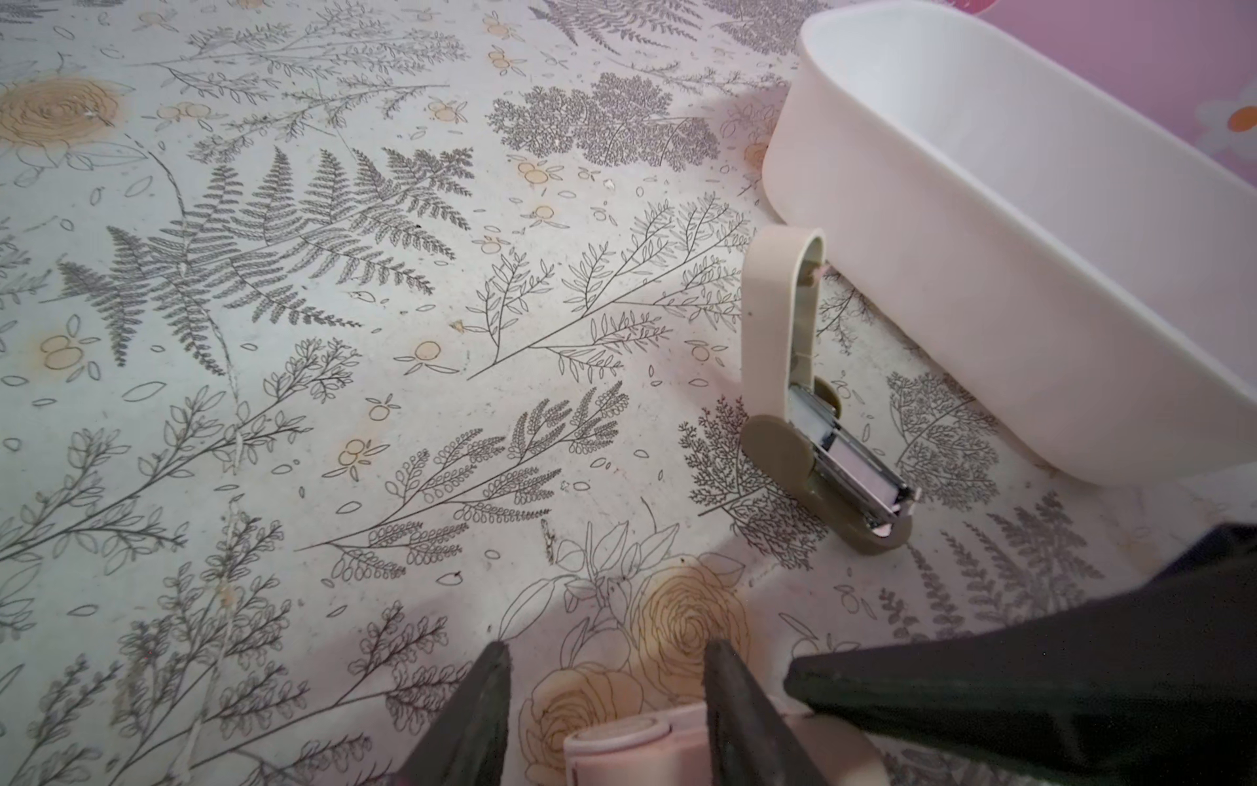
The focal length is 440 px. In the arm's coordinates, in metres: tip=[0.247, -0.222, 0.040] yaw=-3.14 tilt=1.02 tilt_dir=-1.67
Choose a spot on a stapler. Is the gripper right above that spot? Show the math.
Stapler: pixel (625, 741)
Where the gripper would land: (587, 674)
Error right in the picture: about 0.009 m
Error up in the picture: about -0.015 m
Picture right, in the arm's axes = (cos(yaw), sin(yaw)) = (cos(-3.14), sin(-3.14)) = (-1.000, -0.002)
Picture up, in the arm's axes = (-sin(yaw), cos(yaw)) = (0.002, -1.000)
Move = error right * picture right + error up * picture up = 0.009 * (-1.000, -0.002) + (-0.015) * (0.002, -1.000) = (-0.009, 0.015) m
Goal = tip + move = (0.247, -0.222) + (-0.009, 0.015) = (0.238, -0.207) m
Distance to move = sqrt((-0.009)^2 + 0.015^2) = 0.017 m
Lined up (within 0.02 m)? 0.017 < 0.02, so yes
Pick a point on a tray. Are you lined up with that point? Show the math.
Tray: pixel (1020, 273)
Where the gripper would land: (587, 674)
Error right in the picture: about 0.147 m
Error up in the picture: about 0.113 m
Picture right, in the arm's axes = (cos(yaw), sin(yaw)) = (cos(-3.14), sin(-3.14)) = (-1.000, -0.002)
Picture up, in the arm's axes = (-sin(yaw), cos(yaw)) = (0.002, -1.000)
Move = error right * picture right + error up * picture up = 0.147 * (-1.000, -0.002) + 0.113 * (0.002, -1.000) = (-0.147, -0.113) m
Goal = tip + move = (0.247, -0.222) + (-0.147, -0.113) = (0.100, -0.335) m
Distance to move = sqrt((-0.147)^2 + (-0.113)^2) = 0.185 m
Lined up (within 0.02 m)? 0.185 >= 0.02, so no
